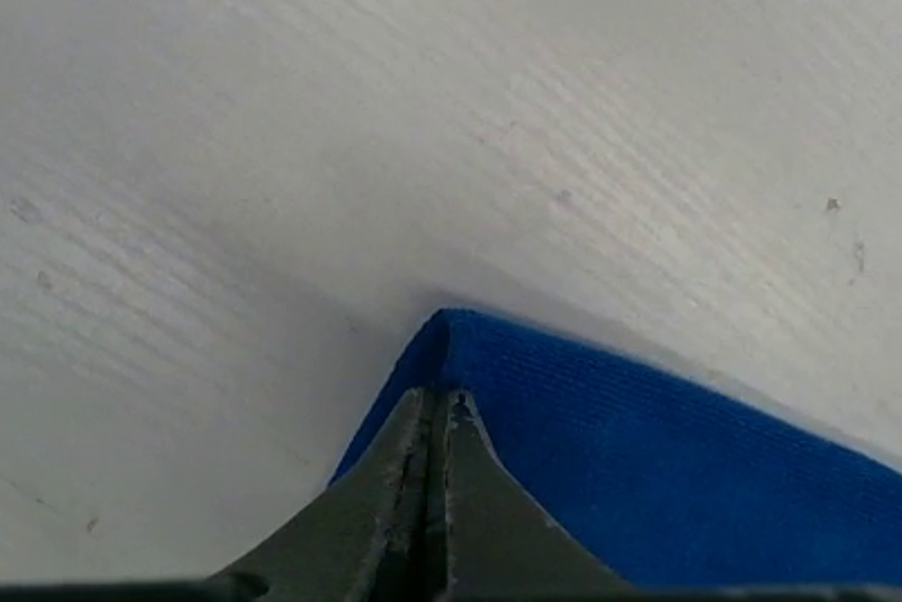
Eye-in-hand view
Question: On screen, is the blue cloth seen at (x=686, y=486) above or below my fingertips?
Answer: below

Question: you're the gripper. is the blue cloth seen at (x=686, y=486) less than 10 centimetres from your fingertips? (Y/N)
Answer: Y

